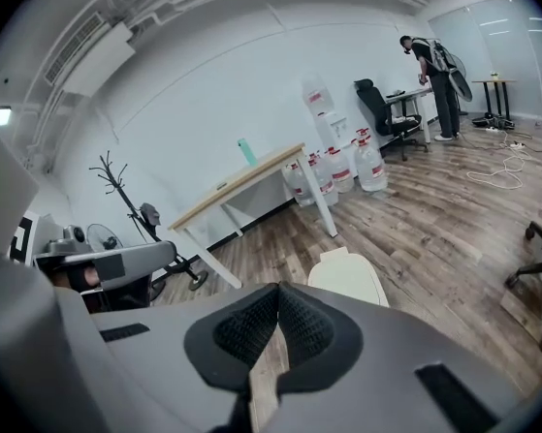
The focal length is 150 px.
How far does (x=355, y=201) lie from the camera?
145.7cm

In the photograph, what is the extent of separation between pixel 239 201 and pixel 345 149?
160.2 centimetres

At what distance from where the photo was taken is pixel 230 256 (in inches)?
73.52

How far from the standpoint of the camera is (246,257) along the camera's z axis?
167.1cm

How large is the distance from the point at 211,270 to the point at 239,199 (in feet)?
3.402

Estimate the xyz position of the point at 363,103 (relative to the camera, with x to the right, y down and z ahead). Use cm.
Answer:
(145.4, -178.3, 172.6)

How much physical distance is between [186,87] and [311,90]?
1599 millimetres

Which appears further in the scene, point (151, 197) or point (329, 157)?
point (151, 197)

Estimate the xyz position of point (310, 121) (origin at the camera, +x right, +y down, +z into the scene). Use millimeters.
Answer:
(545, -1304, 1762)

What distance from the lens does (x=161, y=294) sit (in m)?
1.884

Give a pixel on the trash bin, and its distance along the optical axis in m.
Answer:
[348,275], 0.459 m

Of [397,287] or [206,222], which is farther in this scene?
[206,222]

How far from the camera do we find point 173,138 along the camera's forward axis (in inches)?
62.54

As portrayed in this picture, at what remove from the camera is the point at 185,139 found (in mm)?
1628

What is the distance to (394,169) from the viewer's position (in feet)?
4.965

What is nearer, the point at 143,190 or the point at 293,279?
the point at 293,279

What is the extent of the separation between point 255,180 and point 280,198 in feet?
4.112

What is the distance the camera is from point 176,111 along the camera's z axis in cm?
146.5
